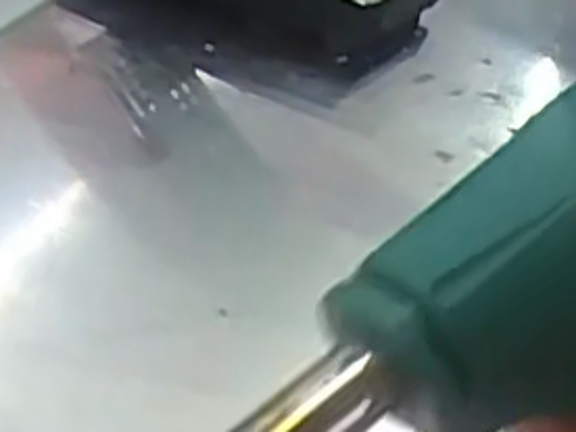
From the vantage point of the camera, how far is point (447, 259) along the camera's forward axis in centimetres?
17.4

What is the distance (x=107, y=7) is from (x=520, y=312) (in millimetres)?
418

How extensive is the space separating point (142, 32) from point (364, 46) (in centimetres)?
11.7

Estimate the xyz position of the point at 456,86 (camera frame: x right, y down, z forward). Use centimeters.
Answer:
(6.8, -5.3, 47.3)

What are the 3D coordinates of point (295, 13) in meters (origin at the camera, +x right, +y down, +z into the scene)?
(0.003, -0.087, 0.498)

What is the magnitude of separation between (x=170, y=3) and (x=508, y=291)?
0.393m

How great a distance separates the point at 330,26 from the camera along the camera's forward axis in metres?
0.491

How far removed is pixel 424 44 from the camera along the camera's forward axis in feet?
1.789

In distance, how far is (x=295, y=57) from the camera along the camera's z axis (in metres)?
0.504

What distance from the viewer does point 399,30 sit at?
0.519m

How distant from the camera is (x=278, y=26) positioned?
506 mm

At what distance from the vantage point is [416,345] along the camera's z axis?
0.553 ft

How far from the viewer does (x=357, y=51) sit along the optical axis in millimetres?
488

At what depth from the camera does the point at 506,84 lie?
1.552 ft

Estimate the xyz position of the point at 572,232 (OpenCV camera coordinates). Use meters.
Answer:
(0.042, 0.002, 0.172)
